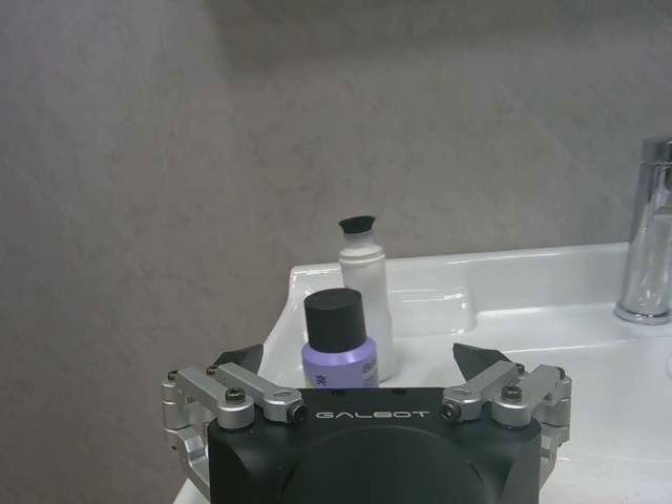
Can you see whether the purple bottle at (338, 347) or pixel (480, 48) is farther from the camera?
Ranking the purple bottle at (338, 347) and pixel (480, 48) by depth, the farther comes out as pixel (480, 48).
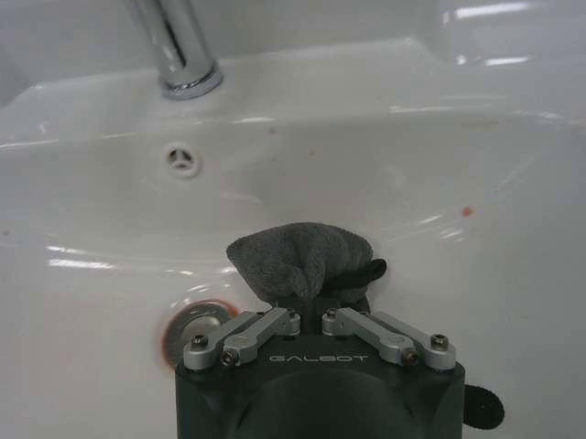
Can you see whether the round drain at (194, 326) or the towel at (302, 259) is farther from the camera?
Ranking the round drain at (194, 326) and the towel at (302, 259) by depth, the farther comes out as the round drain.
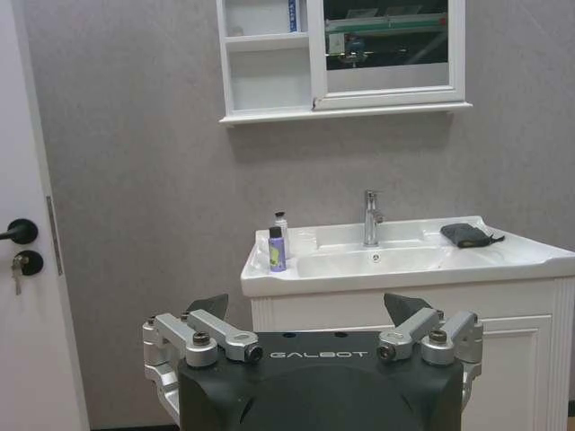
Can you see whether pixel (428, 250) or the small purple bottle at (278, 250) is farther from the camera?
Ranking pixel (428, 250) and the small purple bottle at (278, 250) by depth, the farther comes out as pixel (428, 250).
